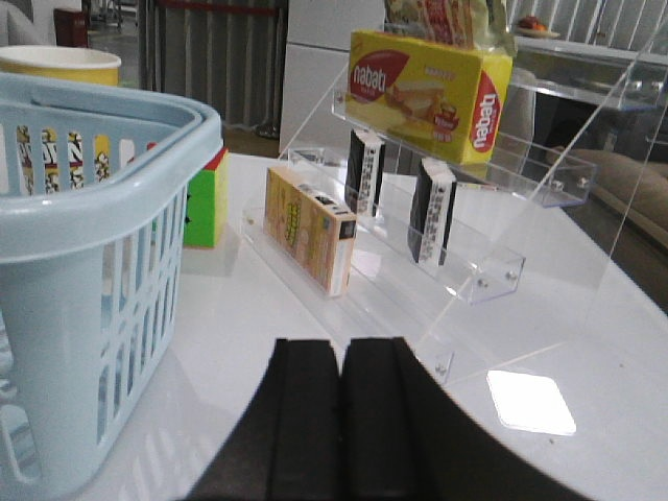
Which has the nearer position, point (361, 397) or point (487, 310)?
point (361, 397)

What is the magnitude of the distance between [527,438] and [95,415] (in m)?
0.283

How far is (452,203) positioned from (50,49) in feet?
1.549

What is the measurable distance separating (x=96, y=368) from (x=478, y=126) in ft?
1.136

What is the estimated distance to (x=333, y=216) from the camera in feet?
1.538

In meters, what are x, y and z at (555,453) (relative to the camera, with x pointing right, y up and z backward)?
(0.155, -0.148, -0.358)

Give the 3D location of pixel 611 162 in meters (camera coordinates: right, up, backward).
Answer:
(0.215, 0.058, -0.399)

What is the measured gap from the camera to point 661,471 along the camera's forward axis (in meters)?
0.353

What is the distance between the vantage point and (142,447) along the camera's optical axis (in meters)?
0.324

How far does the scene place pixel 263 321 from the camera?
0.458m

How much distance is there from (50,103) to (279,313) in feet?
0.811

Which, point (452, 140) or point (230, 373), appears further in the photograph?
point (452, 140)

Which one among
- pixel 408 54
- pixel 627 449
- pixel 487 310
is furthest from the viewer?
pixel 487 310

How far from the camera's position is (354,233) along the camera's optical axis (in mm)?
479

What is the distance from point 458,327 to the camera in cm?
48.7

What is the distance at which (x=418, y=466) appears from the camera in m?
0.077

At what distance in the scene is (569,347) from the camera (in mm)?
479

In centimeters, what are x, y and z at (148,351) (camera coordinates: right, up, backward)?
(-12.1, -7.5, -34.2)

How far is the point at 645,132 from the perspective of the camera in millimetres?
399

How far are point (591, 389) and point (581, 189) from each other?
166mm

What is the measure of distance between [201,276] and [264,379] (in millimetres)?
435

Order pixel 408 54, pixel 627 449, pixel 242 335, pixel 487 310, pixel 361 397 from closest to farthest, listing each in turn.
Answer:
pixel 361 397 → pixel 627 449 → pixel 242 335 → pixel 408 54 → pixel 487 310

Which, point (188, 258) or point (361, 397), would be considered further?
point (188, 258)
